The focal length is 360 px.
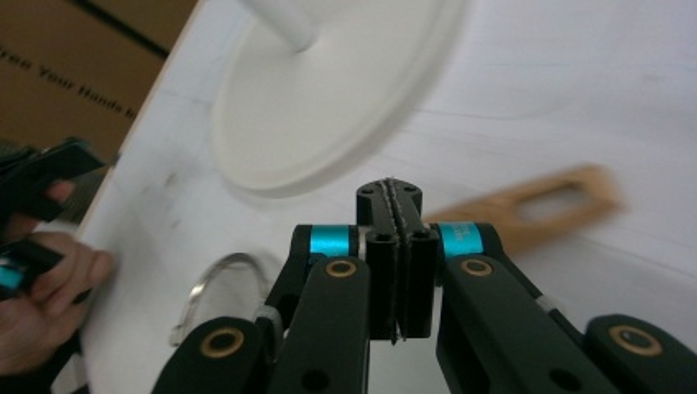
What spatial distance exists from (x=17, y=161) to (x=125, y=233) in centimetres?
10.9

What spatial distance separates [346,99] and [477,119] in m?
0.070

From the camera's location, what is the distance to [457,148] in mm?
146

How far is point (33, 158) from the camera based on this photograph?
0.253 metres

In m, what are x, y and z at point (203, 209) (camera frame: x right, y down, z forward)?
(-0.108, 0.010, 0.265)

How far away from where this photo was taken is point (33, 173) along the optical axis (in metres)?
0.252

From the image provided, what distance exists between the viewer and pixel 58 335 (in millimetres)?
300

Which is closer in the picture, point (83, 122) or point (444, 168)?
point (444, 168)

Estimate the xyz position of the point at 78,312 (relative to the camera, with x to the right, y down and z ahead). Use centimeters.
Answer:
(-23.6, 10.2, 30.9)

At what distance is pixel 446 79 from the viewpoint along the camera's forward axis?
16.2cm

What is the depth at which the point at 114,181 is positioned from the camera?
0.432 metres

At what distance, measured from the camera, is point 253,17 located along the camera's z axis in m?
0.304

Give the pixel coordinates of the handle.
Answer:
(533,201)

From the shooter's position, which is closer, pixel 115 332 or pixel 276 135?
pixel 276 135

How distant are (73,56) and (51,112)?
25.8 centimetres

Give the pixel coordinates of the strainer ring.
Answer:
(207, 288)

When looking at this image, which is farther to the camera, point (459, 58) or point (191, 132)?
point (191, 132)

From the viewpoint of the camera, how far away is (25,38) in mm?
1406

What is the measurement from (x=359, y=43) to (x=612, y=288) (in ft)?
0.526
